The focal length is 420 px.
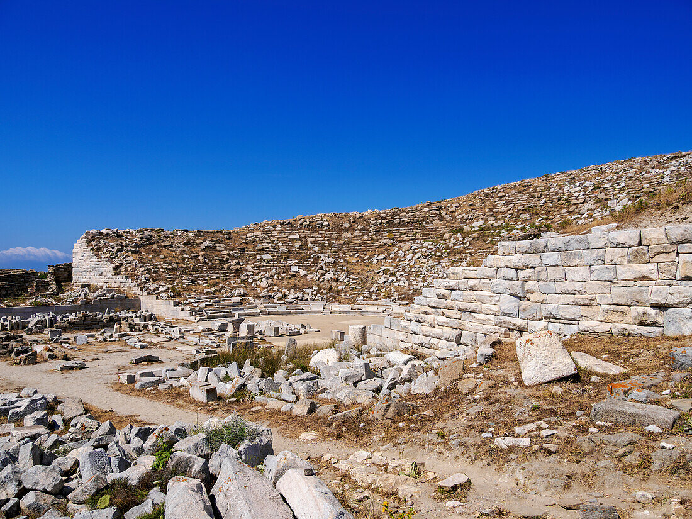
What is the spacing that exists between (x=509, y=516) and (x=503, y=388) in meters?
2.80

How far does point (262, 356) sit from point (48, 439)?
20.4 feet

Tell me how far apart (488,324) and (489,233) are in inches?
821

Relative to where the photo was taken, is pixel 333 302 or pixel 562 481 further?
pixel 333 302

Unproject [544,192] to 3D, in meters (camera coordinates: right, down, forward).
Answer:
(15.34, -5.15, 32.81)

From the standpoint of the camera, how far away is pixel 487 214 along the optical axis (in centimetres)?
3259

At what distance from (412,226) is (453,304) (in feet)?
81.5

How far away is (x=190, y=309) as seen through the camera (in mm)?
23500

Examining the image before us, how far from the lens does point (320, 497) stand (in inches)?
137

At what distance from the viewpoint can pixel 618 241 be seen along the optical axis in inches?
313

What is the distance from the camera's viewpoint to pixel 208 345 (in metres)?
15.1

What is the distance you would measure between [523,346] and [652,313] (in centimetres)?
283

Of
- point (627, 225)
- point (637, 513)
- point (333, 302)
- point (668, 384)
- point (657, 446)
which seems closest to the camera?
point (637, 513)

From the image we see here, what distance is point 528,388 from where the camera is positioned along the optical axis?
19.8 feet

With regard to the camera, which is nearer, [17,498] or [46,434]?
[17,498]

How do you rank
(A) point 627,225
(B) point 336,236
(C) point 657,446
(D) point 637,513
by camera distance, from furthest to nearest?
(B) point 336,236, (A) point 627,225, (C) point 657,446, (D) point 637,513

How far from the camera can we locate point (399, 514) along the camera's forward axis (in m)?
3.95

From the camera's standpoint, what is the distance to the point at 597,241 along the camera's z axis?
826 cm

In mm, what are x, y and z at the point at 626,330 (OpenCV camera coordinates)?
(5079, 1285, 7676)

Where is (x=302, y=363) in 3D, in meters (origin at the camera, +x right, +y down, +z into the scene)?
(-1.11, 2.63, 10.75)

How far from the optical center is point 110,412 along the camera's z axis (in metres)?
7.89

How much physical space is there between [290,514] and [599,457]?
296 cm
